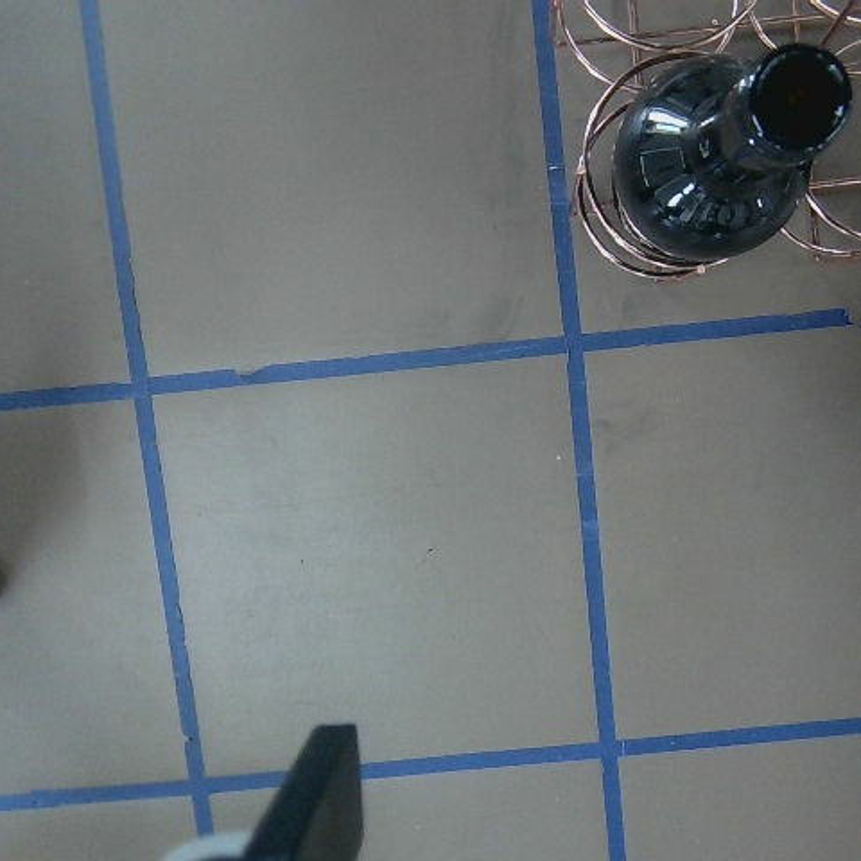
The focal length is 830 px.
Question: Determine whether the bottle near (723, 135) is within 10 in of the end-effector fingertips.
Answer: yep

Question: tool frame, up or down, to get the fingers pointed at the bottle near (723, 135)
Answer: up

